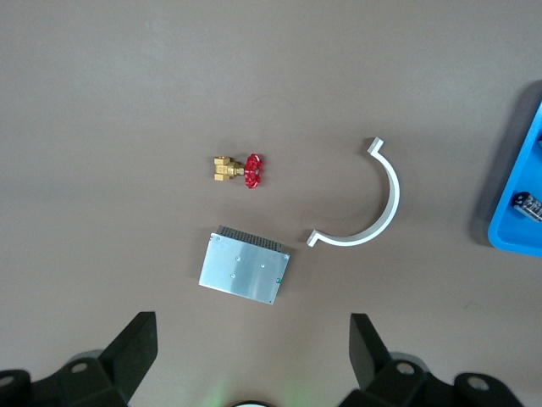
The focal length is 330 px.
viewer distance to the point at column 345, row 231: 55.1 centimetres.
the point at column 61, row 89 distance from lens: 49.3 centimetres.
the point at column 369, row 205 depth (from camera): 53.6 centimetres.
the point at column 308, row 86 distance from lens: 48.4 centimetres.
